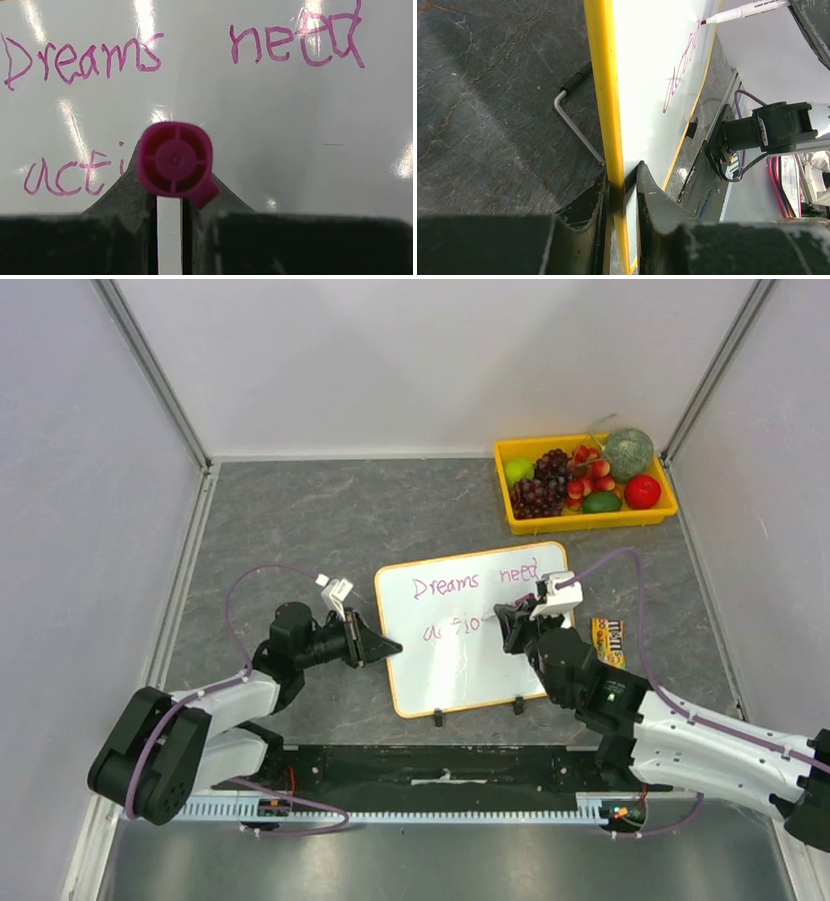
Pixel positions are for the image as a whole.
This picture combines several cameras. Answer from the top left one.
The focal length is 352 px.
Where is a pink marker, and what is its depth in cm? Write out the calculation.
Location: (176, 160)
Opposite edges: (178, 121), (178, 197)
Apparent size = 197 - 121 = 76 px
Actual size ≈ 1.5 cm
Depth = focal length · actual size / apparent size = 352 · 1.5 / 76 = 6.9 cm
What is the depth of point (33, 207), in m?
0.254
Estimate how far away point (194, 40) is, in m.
0.204
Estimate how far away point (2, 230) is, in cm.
3.7
